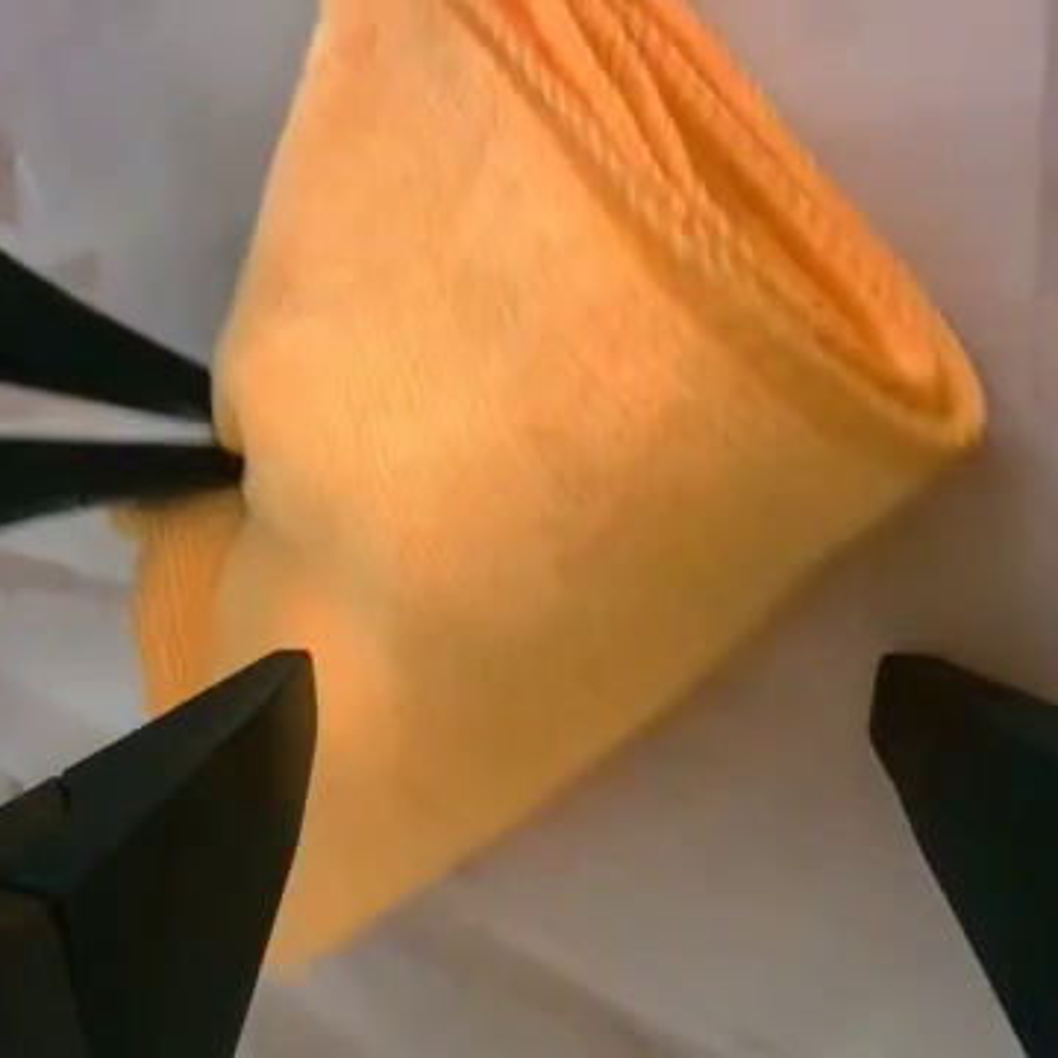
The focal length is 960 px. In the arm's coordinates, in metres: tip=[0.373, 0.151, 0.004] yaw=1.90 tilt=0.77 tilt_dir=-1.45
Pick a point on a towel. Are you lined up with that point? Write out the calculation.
Towel: at (512, 412)
Going straight down, the gripper lands at: (680, 660)
Gap right in the picture ≈ -0.023 m
Gap up in the picture ≈ 0.029 m
Picture right, in the arm's axes = (cos(yaw), sin(yaw)) = (cos(1.90), sin(1.90)) = (-0.323, 0.946)
Picture up, in the arm's axes = (-sin(yaw), cos(yaw)) = (-0.946, -0.323)
Move = gap right * picture right + gap up * picture up = -0.023 * (-0.323, 0.946) + 0.029 * (-0.946, -0.323) = (-0.020, -0.031) m
New position = tip + move = (0.373, 0.151) + (-0.020, -0.031) = (0.353, 0.120) m
Distance to move = sqrt((-0.020)^2 + (-0.031)^2) = 0.037 m
Lined up (within 0.02 m)? 0.037 >= 0.02, so no
